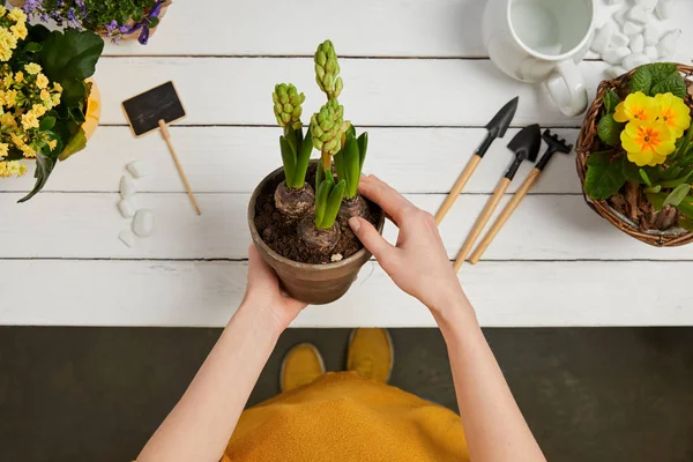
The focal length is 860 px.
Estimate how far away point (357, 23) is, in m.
1.193
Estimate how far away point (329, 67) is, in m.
0.805
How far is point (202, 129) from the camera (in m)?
1.191
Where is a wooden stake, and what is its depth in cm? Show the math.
Position in the image: (178, 165)
Edge pixels: (159, 120), (199, 214)
Size in pixels = √((199 - 159)² + (214 - 120)²) = 102 px
Real size ≈ 13.9 cm
Depth = focal length · real size / size in pixels = 860 · 13.9 / 102 = 117.2 cm
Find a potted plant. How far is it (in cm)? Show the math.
Position in the image: (313, 193)
Edge pixels: (311, 302), (322, 43)
Size in pixels = √((322 - 311)² + (302 - 43)²) = 259 px
Real size ≈ 27.8 cm
Depth = focal length · real size / size in pixels = 860 · 27.8 / 259 = 92.3 cm
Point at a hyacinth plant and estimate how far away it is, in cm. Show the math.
Position in the image: (328, 147)
Edge pixels: (319, 45), (321, 248)
Size in pixels = √((321 - 319)² + (248 - 45)²) = 203 px
Real size ≈ 20.6 cm
Depth = focal length · real size / size in pixels = 860 · 20.6 / 203 = 87.3 cm
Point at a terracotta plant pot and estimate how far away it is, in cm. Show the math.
Position in the image: (305, 273)
Edge pixels: (251, 198), (342, 295)
Size in pixels = √((342 - 251)² + (295 - 198)²) = 133 px
Real size ≈ 14.9 cm
Depth = focal length · real size / size in pixels = 860 · 14.9 / 133 = 96.3 cm
